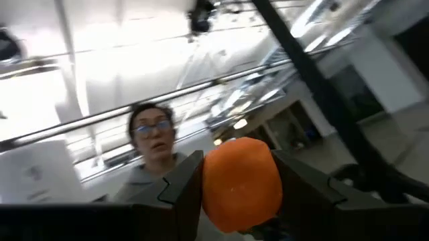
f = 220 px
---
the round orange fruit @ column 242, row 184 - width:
3.4 centimetres
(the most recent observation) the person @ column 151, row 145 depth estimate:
65.5 centimetres
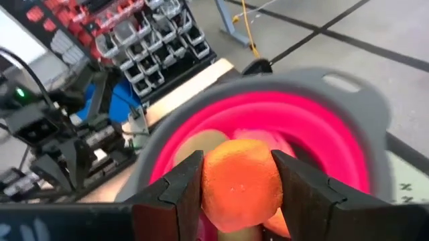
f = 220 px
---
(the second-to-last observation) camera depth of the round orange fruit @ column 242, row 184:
8.9 centimetres
